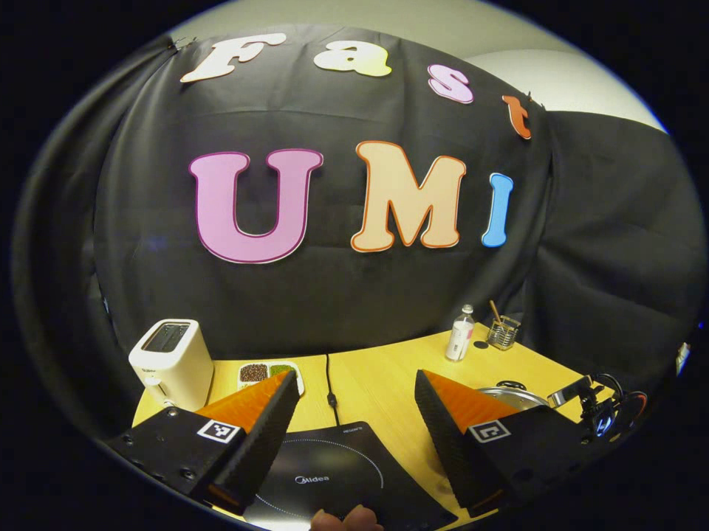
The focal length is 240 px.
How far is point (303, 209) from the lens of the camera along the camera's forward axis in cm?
48.4

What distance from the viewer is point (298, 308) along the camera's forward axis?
1.795 ft

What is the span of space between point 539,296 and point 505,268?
29.0 centimetres

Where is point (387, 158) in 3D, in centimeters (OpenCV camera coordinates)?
(7.6, -28.4, 49.9)

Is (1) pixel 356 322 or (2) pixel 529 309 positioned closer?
(1) pixel 356 322

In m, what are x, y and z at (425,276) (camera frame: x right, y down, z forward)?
(0.202, 0.036, 0.648)

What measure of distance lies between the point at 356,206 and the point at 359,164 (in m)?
0.115

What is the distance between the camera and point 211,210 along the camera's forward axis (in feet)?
1.376

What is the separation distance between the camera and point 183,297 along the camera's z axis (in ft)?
1.452

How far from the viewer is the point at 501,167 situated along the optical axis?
0.640m

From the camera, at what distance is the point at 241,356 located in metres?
0.532

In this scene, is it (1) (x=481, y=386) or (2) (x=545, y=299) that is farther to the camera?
(2) (x=545, y=299)

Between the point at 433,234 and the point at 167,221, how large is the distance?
65.9 centimetres

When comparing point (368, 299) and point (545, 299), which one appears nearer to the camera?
point (368, 299)

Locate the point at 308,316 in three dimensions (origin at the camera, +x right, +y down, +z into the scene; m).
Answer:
(-0.114, 0.141, 0.561)

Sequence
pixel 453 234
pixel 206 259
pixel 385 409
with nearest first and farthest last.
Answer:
pixel 385 409 → pixel 206 259 → pixel 453 234

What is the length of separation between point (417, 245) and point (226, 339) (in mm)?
568

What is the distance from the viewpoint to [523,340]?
2.815ft

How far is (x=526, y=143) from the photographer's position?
66.5cm

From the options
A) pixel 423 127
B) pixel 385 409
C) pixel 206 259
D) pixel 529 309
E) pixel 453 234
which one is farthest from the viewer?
pixel 529 309

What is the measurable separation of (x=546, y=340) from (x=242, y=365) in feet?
3.786

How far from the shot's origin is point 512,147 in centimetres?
63.9

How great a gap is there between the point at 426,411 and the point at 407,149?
602mm
